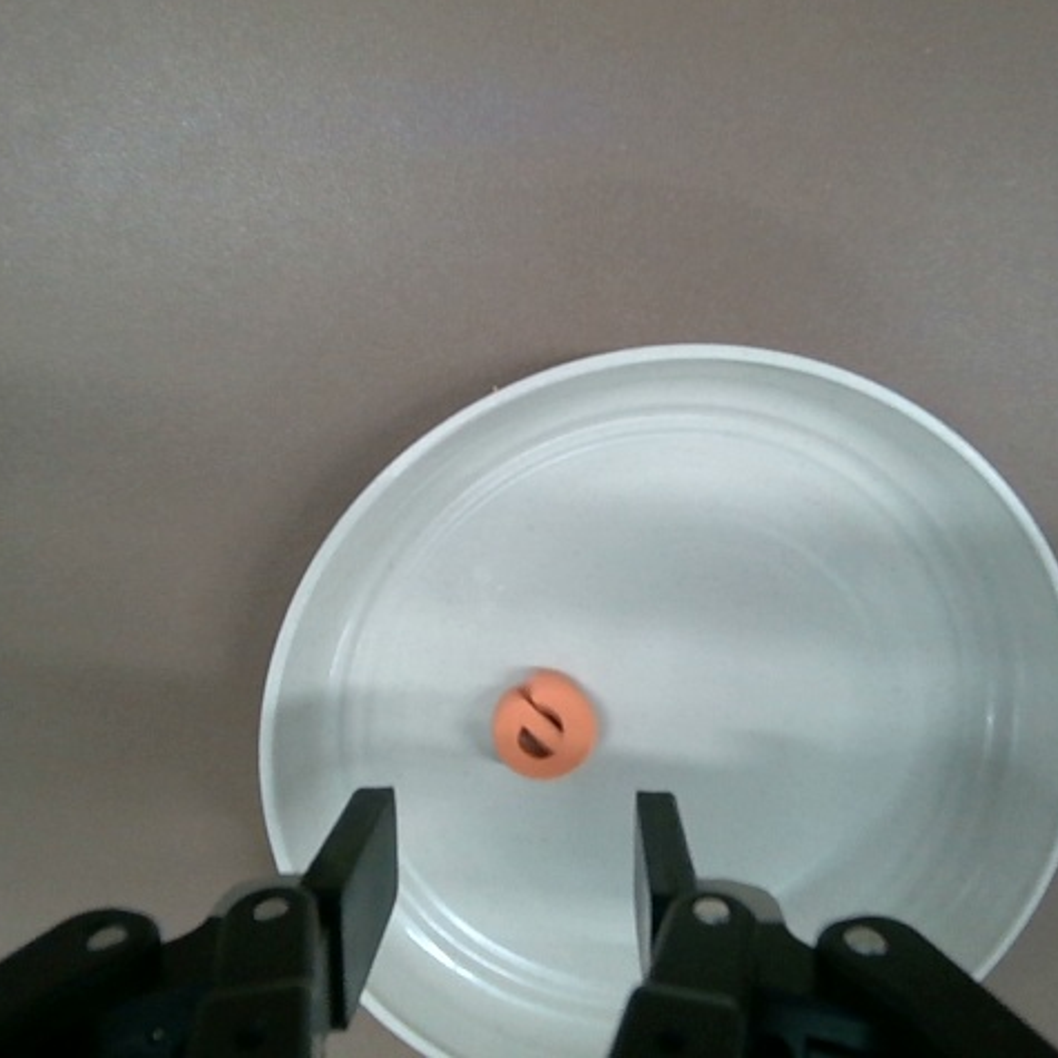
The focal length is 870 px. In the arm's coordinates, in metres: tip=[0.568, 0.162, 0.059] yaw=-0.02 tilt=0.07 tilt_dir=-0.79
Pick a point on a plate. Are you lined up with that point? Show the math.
Plate: at (800, 600)
Where the gripper would land: (519, 730)
Error right in the image ≈ 0.072 m
Error up in the image ≈ 0.030 m
Image right, in the arm's axes = (cos(yaw), sin(yaw)) = (cos(-0.02), sin(-0.02)) = (1.000, -0.020)
Image up, in the arm's axes = (-sin(yaw), cos(yaw)) = (0.020, 1.000)
Move = error right × image right + error up × image up = 0.072 × (1.000, -0.020) + 0.030 × (0.020, 1.000) = (0.073, 0.029) m
Goal = tip + move = (0.568, 0.162) + (0.073, 0.029) = (0.641, 0.191) m
Length of the move = √(0.073² + 0.029²) = 0.079 m
Lined up (within 0.02 m)? 0.079 ≥ 0.02, so no
